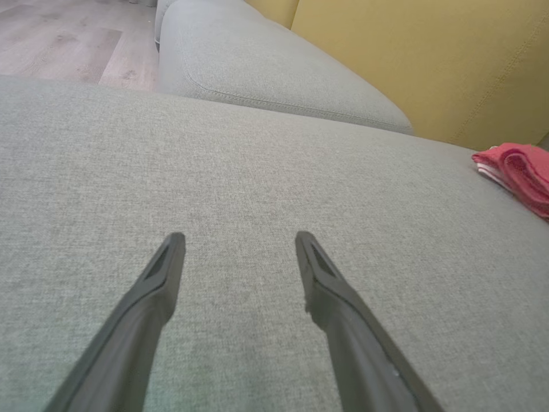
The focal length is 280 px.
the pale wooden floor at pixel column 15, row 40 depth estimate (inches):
47
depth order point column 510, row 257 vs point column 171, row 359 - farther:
point column 510, row 257
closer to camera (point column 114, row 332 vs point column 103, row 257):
point column 114, row 332
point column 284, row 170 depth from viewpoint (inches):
9
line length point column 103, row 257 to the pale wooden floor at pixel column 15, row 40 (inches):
71
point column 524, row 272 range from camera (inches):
9
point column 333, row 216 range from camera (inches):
8
